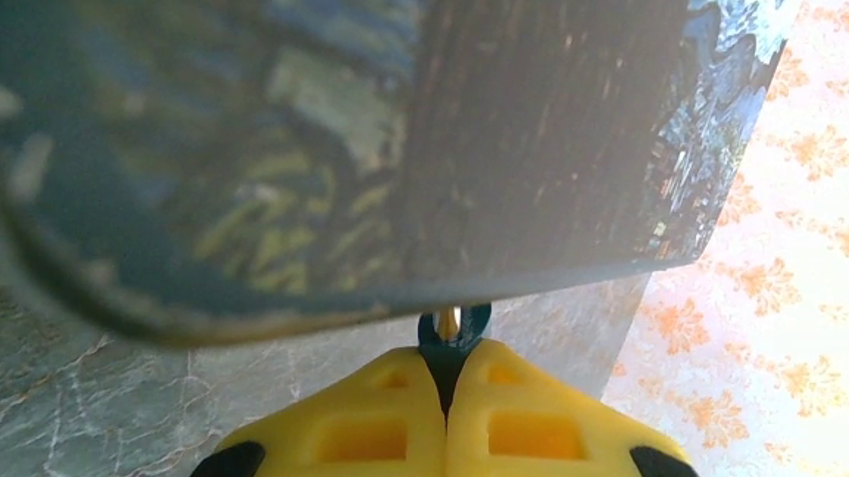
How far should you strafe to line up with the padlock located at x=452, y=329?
0.1 centimetres to the right.

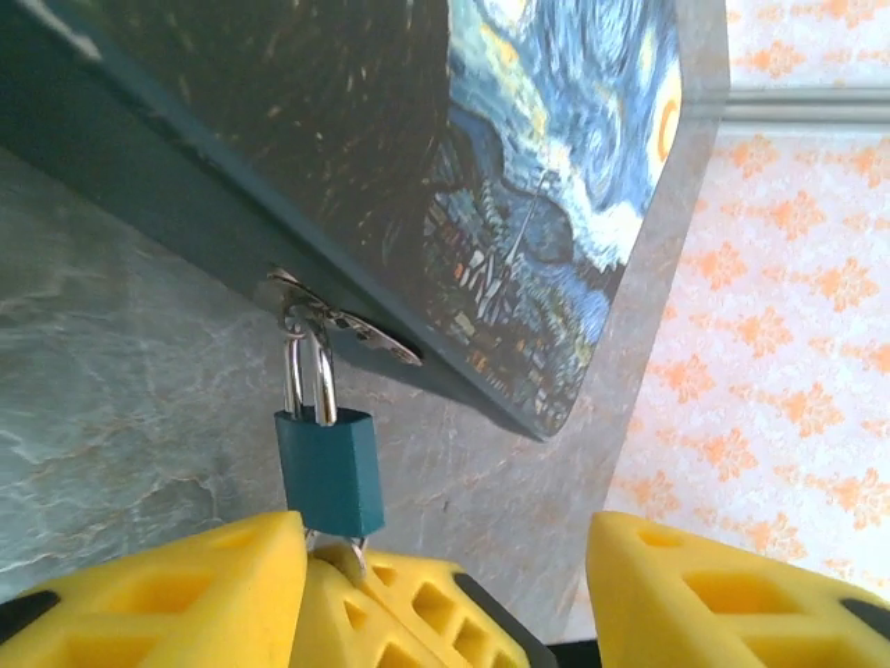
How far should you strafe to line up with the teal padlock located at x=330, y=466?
2.3 centimetres to the left.

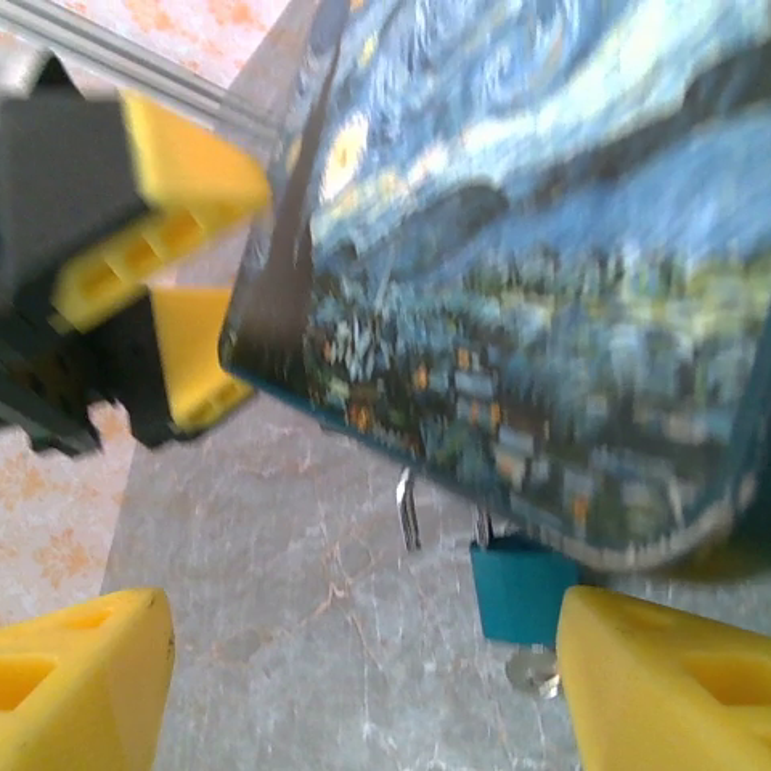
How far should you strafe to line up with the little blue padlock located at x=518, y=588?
3.4 centimetres to the right.

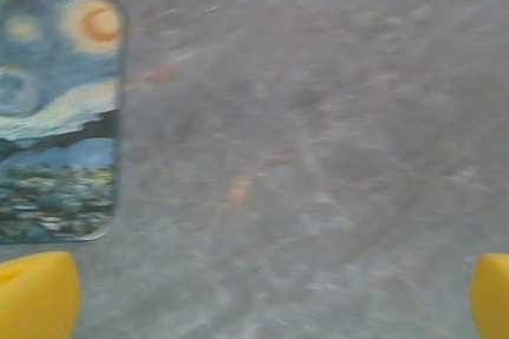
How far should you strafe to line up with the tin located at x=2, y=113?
12.9 centimetres to the left.

